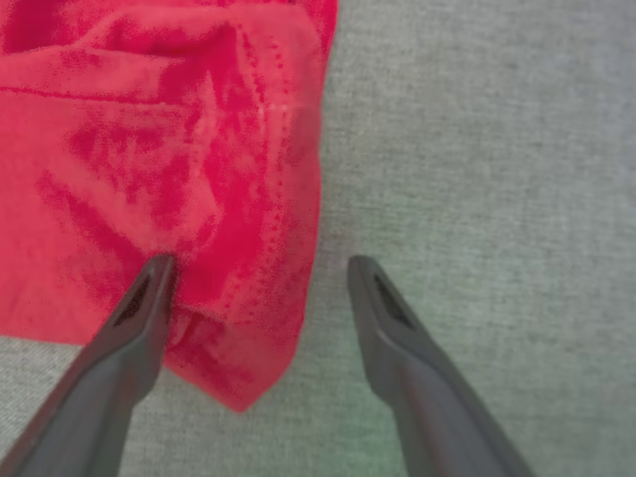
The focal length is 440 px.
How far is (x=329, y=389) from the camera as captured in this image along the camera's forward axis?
0.374 ft

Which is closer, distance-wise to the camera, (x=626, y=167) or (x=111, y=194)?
(x=111, y=194)

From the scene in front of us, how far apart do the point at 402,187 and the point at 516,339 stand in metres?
0.050

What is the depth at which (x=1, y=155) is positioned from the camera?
96mm

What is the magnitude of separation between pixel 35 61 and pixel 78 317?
0.063 metres

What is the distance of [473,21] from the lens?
0.120 meters

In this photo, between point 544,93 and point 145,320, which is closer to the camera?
point 145,320

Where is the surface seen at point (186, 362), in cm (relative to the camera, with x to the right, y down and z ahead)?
(-3.2, 3.0, 10.2)

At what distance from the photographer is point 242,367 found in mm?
104

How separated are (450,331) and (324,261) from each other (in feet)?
0.123

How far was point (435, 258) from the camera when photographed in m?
0.117

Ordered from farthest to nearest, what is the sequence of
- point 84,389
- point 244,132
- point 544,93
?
point 544,93, point 244,132, point 84,389

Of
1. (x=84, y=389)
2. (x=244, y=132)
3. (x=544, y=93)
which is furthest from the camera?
(x=544, y=93)

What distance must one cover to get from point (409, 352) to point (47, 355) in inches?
3.49

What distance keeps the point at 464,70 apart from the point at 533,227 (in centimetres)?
4.4

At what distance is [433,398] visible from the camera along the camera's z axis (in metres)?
0.075

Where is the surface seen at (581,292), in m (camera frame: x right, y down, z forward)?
(0.069, 0.014, 0.124)

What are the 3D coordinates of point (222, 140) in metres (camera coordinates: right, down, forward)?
(-0.022, -0.023, 0.099)

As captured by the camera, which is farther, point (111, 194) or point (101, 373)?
point (111, 194)

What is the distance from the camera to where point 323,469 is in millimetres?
115

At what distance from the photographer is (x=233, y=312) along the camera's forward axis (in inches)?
3.81

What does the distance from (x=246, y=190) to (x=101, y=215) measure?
0.120 feet

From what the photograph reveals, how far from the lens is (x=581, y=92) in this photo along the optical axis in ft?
0.409
